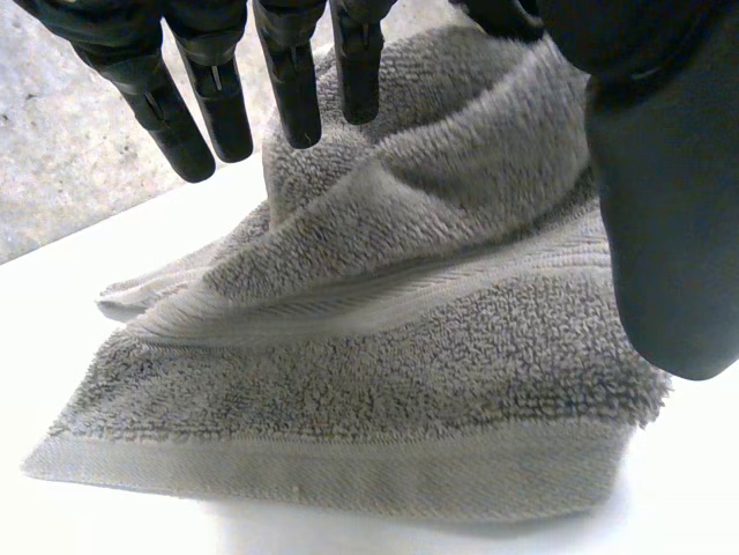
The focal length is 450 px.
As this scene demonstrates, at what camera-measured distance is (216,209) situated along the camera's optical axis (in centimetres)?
56.1

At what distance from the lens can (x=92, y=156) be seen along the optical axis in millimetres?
604

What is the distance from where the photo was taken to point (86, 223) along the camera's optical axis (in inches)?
23.85

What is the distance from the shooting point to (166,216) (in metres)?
0.574

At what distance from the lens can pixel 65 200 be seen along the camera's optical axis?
23.12 inches

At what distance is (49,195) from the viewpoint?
0.574 meters

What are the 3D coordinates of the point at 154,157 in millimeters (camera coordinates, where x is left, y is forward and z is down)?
(319, 663, -182)

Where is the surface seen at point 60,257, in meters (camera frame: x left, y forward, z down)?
(0.360, 0.522, -0.028)

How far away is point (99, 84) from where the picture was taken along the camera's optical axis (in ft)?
1.967

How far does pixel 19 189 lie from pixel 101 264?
0.190 meters

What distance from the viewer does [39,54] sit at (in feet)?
1.799

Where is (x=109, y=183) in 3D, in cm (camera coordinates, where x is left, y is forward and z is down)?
(36.2, 62.4, -13.6)

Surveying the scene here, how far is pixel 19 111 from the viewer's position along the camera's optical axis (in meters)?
0.542

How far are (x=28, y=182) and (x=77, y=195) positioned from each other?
55mm

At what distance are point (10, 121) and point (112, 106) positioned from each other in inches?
4.69
